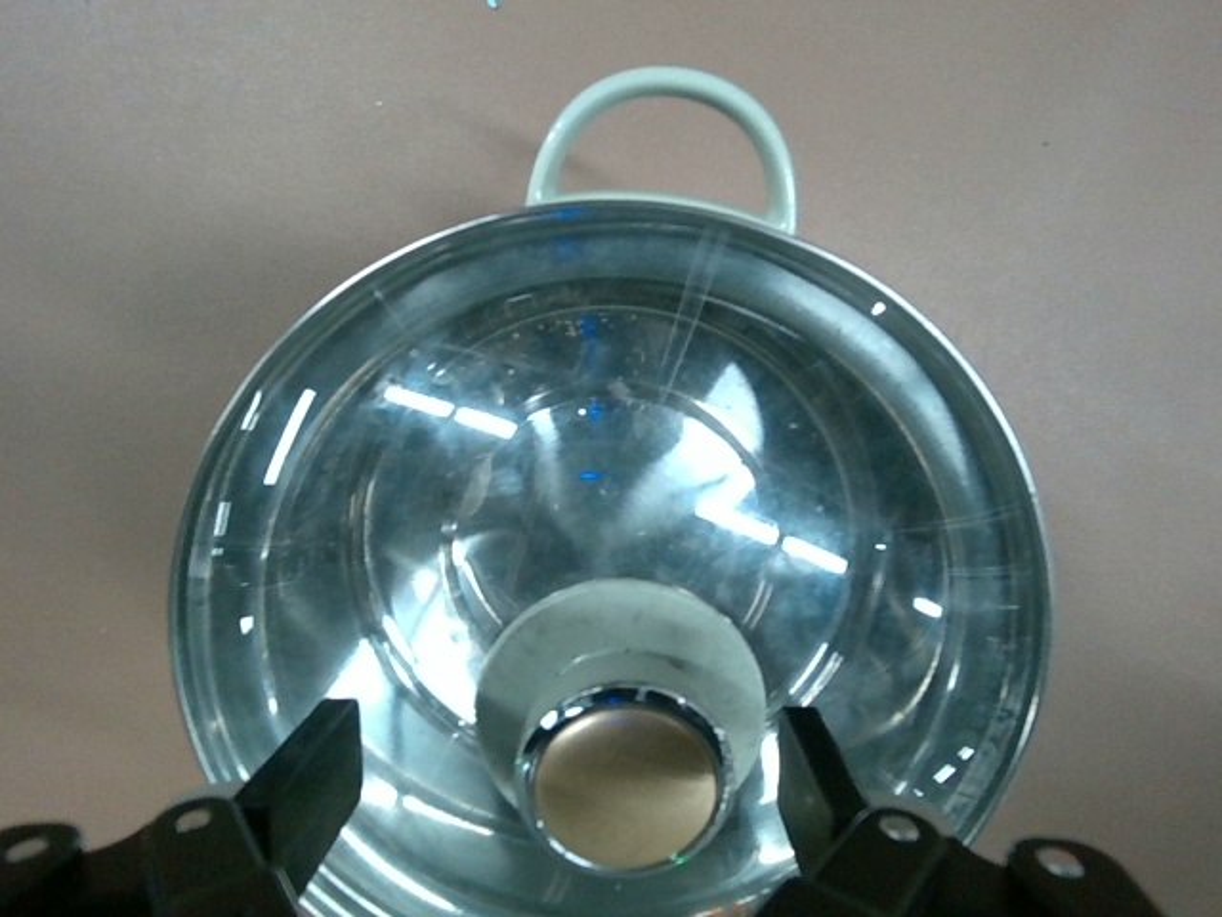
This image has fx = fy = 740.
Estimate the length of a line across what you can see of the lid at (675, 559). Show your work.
Real span ≈ 22.6 cm
Endpoints: (176, 559), (1047, 559)
Span in pixels = 1047 - 176 = 871 px
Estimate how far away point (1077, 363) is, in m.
0.322
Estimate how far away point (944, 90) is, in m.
0.299
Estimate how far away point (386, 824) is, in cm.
21.9
